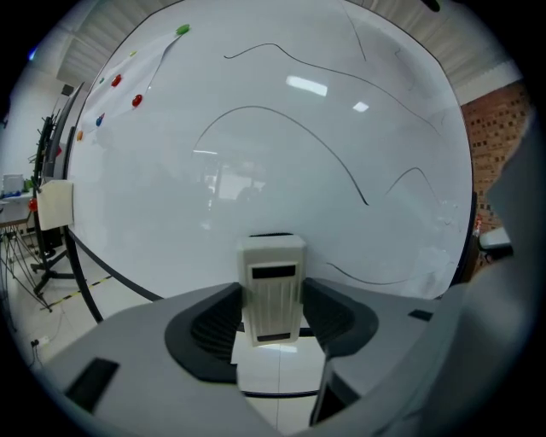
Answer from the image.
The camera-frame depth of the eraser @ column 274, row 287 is 0.085 m.
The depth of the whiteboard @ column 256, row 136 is 0.123 m.
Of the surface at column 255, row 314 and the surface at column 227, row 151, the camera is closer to the surface at column 255, row 314.
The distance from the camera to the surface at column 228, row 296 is 0.068 m.
